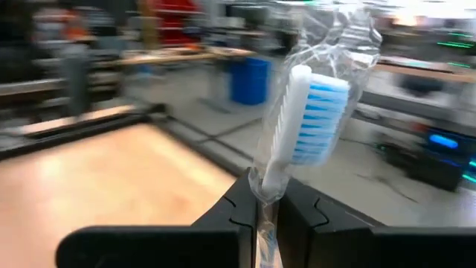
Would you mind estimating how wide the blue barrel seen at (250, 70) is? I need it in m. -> 0.552 m, roughly.
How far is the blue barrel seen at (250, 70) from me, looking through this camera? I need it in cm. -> The depth is 321.2 cm.
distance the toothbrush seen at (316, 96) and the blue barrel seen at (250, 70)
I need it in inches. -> Around 128.3 in.
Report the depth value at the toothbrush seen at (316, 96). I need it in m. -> Somewhere near 0.072 m.
